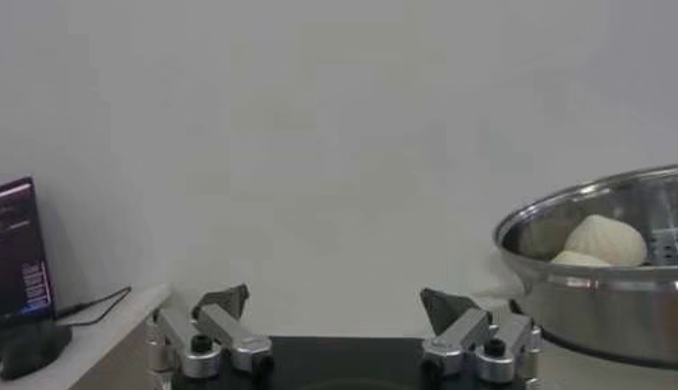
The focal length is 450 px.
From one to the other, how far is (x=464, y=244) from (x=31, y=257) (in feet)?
2.37

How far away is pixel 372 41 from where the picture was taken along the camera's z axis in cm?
70.4

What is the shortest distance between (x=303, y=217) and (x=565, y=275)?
46.5 cm

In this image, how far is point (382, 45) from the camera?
70.4 centimetres

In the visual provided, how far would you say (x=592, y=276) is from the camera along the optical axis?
32.8 centimetres

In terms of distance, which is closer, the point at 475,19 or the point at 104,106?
the point at 475,19

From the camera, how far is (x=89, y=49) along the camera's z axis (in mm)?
733

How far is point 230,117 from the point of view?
0.73 meters

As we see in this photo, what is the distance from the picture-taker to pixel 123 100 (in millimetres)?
741

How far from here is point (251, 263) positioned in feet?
2.51

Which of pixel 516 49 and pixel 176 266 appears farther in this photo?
pixel 176 266

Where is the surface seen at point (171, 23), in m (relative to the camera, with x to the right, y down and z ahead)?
(-0.279, -0.284, 0.720)

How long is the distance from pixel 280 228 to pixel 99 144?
0.35 metres

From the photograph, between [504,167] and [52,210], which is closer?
[504,167]

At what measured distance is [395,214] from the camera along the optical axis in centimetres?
73.9

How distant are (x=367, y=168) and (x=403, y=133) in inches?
3.20

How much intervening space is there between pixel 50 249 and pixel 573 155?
0.91 m

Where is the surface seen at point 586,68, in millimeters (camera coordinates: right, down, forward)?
(376, -192, 685)

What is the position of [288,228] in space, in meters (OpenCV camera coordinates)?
(-0.086, 0.056, 0.753)

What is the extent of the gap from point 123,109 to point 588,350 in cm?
73.4

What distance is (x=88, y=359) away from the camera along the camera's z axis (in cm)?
53.7
